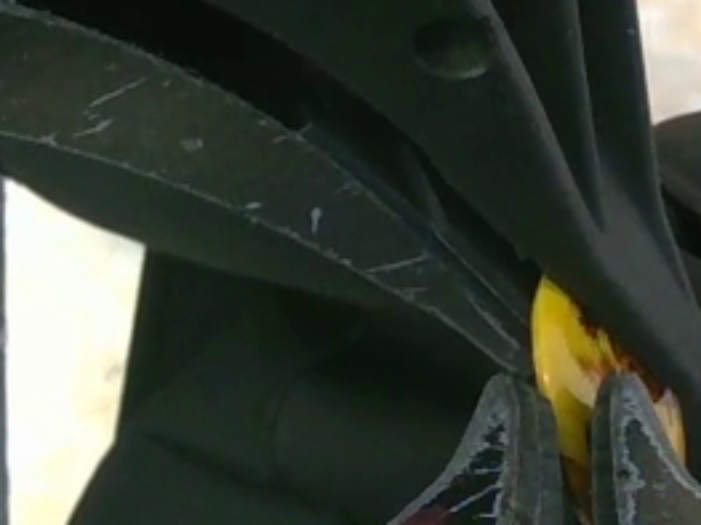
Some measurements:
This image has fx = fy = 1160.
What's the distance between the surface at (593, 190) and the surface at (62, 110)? about 0.069 m
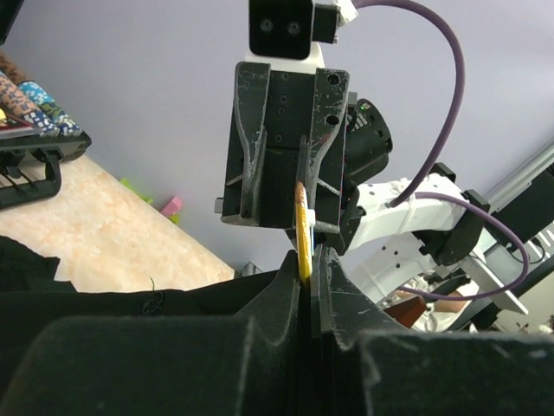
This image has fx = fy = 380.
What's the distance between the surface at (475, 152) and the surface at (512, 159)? about 0.095 m
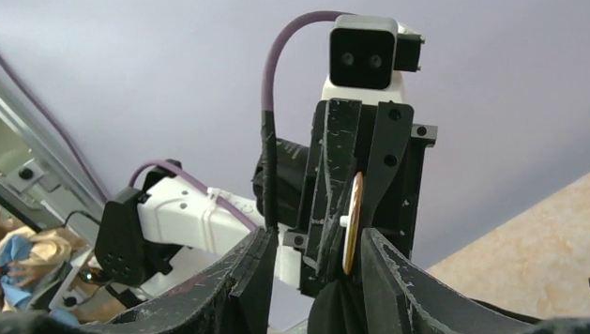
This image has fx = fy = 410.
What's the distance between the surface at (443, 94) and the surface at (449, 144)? about 0.093 m
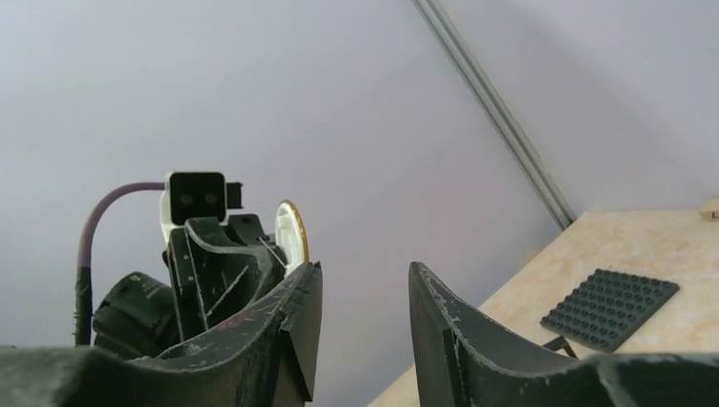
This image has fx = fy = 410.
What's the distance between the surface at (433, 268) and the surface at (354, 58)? about 0.432 m
